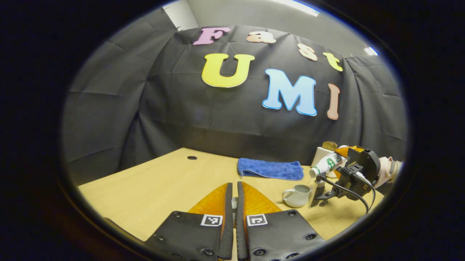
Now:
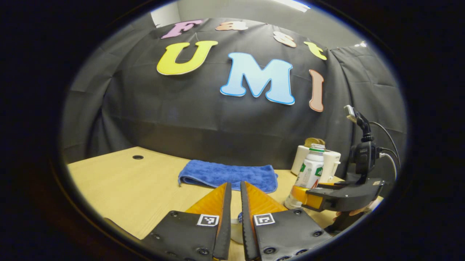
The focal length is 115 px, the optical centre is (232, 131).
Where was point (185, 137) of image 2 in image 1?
[234, 140]
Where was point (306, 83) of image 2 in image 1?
[325, 97]
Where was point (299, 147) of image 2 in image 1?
[318, 148]
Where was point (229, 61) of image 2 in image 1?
[266, 77]
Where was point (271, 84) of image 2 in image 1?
[300, 99]
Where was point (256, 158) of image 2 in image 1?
[287, 156]
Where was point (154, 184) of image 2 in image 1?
[223, 177]
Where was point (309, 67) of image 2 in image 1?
[328, 81]
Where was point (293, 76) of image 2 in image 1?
[316, 91]
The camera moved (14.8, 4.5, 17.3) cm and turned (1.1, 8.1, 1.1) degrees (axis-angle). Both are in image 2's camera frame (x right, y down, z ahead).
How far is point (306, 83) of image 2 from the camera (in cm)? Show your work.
Match in image 1: (325, 97)
Lens distortion: too large to triangulate
Estimated depth ≈ 56.9 cm
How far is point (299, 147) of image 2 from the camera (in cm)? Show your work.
Match in image 1: (318, 148)
Lens distortion: too large to triangulate
Estimated depth ≈ 52.5 cm
